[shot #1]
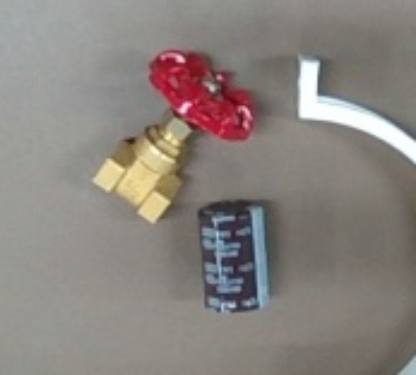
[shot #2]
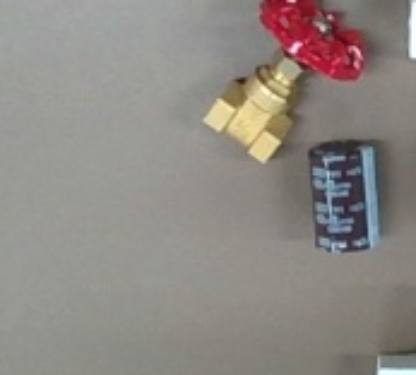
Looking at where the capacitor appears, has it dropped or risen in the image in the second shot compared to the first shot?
risen

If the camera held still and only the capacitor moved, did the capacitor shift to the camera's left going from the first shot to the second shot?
no

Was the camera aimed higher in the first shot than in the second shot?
yes

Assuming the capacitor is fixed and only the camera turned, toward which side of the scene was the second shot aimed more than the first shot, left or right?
left

